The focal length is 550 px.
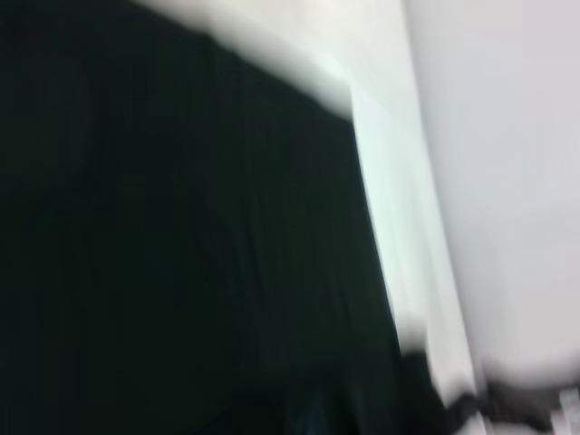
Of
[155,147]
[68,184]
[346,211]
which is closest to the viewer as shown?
[68,184]

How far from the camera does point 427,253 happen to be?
0.800 m

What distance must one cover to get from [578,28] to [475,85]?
0.548 feet

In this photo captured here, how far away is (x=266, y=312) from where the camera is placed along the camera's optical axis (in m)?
0.373

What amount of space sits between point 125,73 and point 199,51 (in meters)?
0.088

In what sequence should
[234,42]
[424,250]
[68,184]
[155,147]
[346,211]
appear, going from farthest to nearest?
[424,250] → [346,211] → [234,42] → [155,147] → [68,184]

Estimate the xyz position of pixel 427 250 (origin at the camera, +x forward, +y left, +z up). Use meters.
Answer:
(0.805, -0.208, -0.043)

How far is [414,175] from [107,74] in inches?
24.53

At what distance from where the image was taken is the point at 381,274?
0.601 m

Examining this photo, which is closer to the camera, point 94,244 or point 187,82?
point 94,244

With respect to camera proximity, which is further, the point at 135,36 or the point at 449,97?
the point at 449,97

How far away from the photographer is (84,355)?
0.239 metres

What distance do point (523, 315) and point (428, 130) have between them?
34.3 centimetres

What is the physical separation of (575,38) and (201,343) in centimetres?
81.2

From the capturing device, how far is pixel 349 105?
63.9 cm

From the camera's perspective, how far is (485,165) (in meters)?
0.912

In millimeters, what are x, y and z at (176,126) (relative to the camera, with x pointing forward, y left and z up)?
(333, 65, 57)

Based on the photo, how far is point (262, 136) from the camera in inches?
16.89

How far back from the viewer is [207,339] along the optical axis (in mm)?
311

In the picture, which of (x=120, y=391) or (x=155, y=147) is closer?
(x=120, y=391)

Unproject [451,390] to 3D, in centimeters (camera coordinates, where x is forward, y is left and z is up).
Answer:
(74.1, -22.3, -22.6)

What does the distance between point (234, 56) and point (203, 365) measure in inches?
9.24

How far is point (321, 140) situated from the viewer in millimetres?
535
